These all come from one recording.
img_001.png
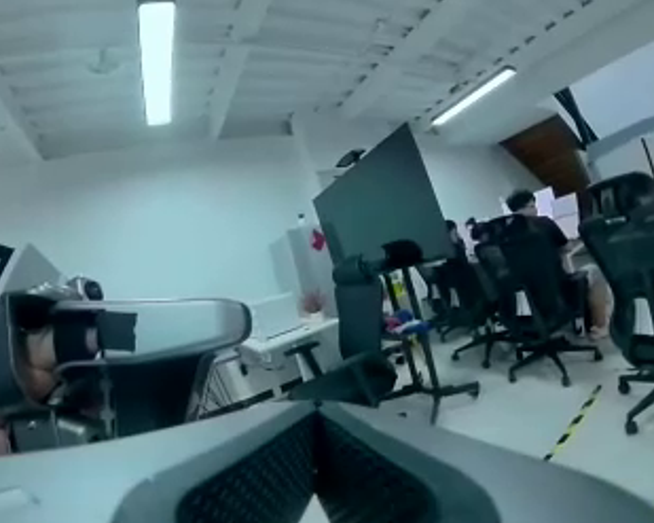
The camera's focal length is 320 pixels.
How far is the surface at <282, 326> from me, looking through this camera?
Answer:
Looks like 2.11 m.
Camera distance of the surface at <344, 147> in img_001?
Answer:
Looks like 3.54 m.
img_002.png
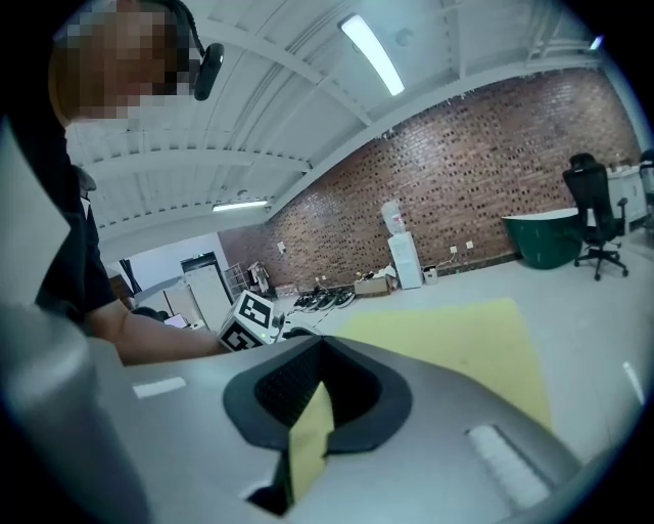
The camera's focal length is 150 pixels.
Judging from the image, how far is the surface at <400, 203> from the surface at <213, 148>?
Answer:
My estimate is 2.85 m.
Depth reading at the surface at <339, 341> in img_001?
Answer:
Roughly 2.03 m from the viewpoint.
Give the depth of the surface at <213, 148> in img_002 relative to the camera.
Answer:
Close to 1.54 m.
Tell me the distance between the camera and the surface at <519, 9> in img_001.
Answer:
It's about 2.20 m away.
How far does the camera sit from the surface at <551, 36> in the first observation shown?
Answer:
It's 2.58 m away.
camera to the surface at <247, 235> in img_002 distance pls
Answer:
I'd say 5.47 m.
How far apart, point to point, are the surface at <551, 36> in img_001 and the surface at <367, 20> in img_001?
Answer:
That's roughly 2.23 m.
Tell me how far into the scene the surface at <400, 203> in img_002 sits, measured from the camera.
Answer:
I'd say 2.20 m.
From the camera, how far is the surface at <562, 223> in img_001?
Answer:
Its depth is about 2.43 m.
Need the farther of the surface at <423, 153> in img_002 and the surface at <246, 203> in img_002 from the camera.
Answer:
I'd go with the surface at <246, 203> in img_002.
